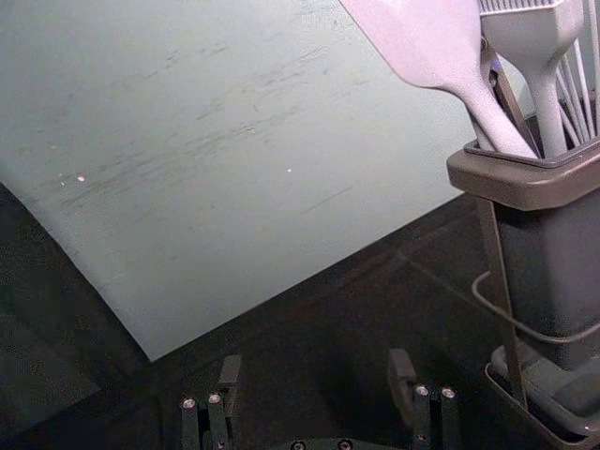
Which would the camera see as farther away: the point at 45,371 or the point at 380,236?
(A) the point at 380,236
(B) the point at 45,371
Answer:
A
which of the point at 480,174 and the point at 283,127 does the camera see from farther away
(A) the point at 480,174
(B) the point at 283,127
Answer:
B
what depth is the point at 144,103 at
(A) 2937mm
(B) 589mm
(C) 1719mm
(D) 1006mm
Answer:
B
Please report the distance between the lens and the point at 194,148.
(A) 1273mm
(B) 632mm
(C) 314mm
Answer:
B
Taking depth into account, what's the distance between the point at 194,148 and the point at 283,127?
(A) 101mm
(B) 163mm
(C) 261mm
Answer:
B
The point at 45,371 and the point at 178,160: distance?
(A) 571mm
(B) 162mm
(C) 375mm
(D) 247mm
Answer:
C
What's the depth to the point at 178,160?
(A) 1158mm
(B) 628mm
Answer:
B
